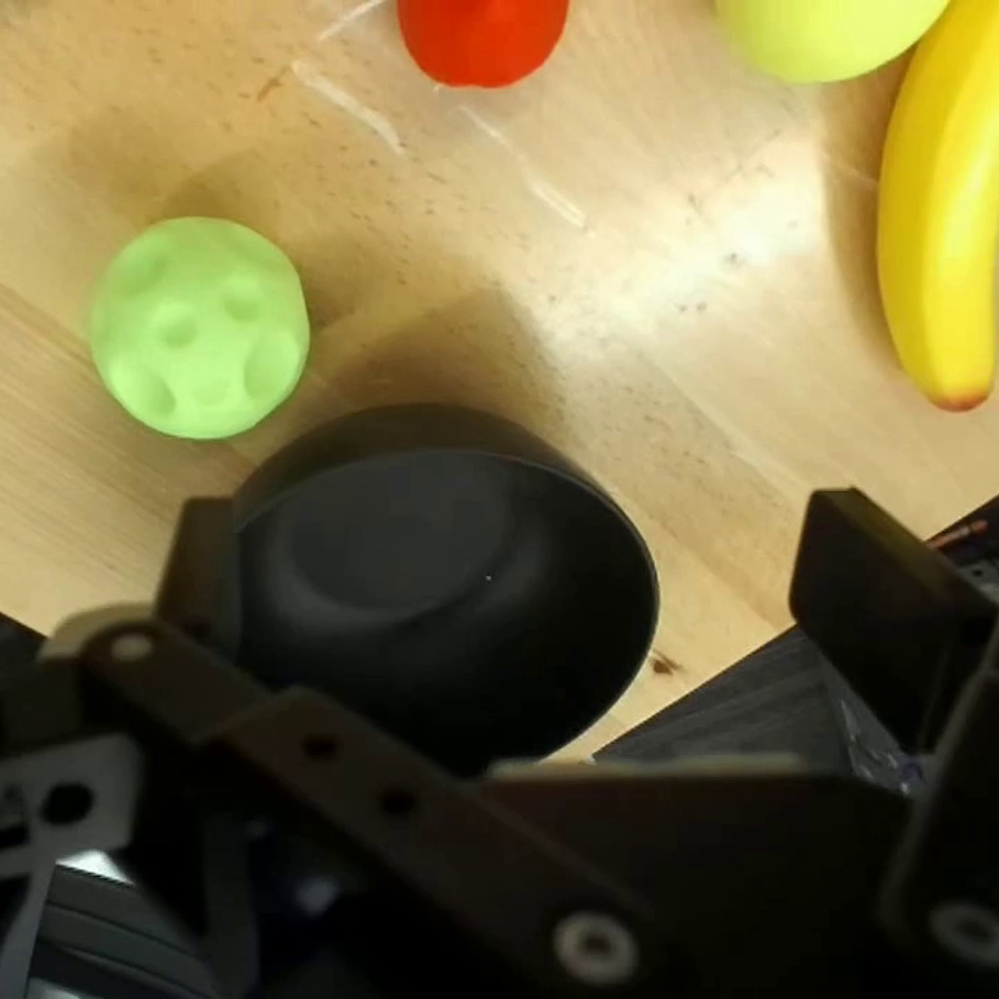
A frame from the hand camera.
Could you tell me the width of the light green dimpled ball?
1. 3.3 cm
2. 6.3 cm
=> 2
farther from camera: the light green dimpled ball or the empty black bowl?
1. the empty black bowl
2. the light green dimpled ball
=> 1
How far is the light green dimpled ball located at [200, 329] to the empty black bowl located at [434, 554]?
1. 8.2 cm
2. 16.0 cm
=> 2
